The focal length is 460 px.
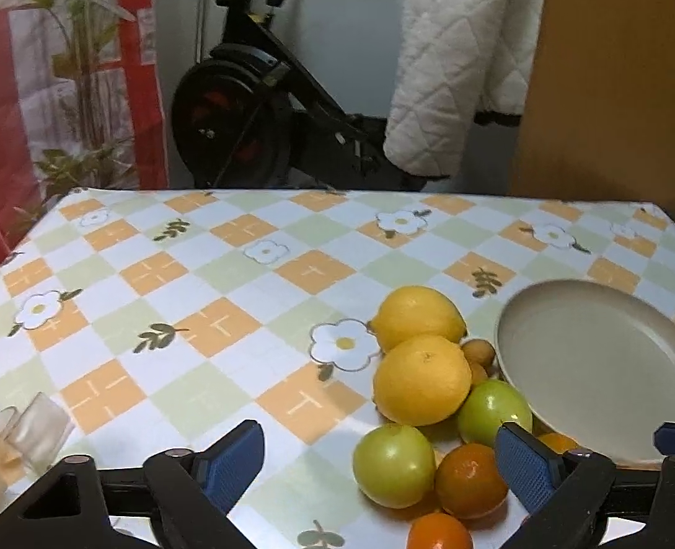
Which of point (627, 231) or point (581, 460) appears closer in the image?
point (581, 460)

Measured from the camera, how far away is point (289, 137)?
129.3 cm

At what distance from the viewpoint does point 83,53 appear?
81.3cm

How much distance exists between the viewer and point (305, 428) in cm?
28.9

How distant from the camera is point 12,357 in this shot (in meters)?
0.328

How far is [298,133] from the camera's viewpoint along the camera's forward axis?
129.9 centimetres

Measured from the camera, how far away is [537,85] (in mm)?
633

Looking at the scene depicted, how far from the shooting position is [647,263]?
0.462m

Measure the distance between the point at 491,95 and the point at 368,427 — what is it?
0.758 meters

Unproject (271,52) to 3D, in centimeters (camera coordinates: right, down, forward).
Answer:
(-18.8, -60.5, 115.5)

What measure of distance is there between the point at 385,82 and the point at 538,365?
120.3 cm

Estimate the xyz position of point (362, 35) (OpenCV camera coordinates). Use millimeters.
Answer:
(62, -738, 1297)

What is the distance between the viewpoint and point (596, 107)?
60.4 centimetres

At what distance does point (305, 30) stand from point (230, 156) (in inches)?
18.81

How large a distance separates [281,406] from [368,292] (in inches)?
5.55

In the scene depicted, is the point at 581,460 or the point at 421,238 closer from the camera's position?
the point at 581,460

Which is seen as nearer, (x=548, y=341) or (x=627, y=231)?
(x=548, y=341)
